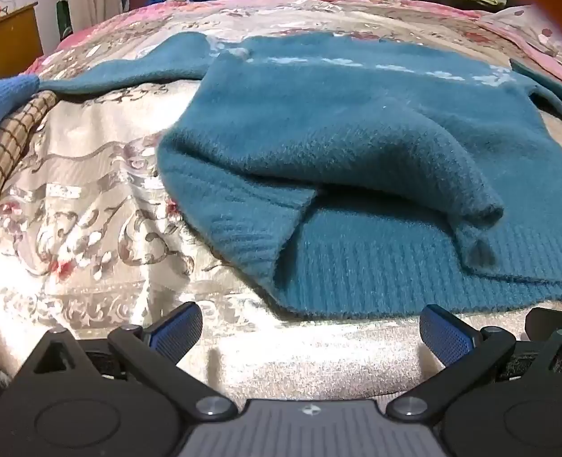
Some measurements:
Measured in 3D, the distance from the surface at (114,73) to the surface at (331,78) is 30.9 centimetres.
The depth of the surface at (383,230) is 20.6 centimetres.
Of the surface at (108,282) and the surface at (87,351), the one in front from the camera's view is the surface at (87,351).
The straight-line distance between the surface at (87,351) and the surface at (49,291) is 15.0 centimetres.
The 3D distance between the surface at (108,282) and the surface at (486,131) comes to 33.3 centimetres.
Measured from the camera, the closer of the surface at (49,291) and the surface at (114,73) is the surface at (49,291).
